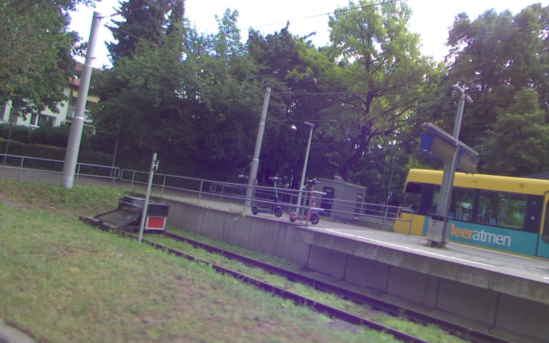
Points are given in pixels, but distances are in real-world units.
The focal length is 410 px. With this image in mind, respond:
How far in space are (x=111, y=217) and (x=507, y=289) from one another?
11000 mm

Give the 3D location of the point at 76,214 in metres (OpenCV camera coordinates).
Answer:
(-6.50, 1.40, 14.26)

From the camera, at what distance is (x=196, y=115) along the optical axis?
26.7 m

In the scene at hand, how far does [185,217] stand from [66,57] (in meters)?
12.7

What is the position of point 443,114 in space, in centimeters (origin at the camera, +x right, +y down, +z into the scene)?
(1011, -328, 2361)

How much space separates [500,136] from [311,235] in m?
13.4

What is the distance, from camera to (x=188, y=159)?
2736 cm

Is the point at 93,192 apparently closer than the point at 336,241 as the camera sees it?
No

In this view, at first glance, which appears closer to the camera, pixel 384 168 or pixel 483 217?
pixel 483 217

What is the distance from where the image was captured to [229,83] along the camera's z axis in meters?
23.4

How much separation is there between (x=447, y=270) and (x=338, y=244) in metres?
2.63

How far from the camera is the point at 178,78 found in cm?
2421

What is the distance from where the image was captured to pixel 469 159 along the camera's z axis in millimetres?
11642

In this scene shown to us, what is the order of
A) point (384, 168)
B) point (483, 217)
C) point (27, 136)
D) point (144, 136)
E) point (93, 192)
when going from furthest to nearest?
point (384, 168), point (27, 136), point (144, 136), point (93, 192), point (483, 217)

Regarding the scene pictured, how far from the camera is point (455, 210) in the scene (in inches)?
650

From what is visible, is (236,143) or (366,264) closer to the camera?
(366,264)

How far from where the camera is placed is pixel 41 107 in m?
21.0

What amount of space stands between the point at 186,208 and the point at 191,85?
11.0 metres

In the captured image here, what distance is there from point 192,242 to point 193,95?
46.0 ft

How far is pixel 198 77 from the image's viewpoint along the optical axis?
23.0 m

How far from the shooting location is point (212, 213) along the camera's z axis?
13.9 meters

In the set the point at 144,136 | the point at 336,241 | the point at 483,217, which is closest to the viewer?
the point at 336,241

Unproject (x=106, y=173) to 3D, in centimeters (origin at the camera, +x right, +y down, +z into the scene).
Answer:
(-1003, 14, 2581)
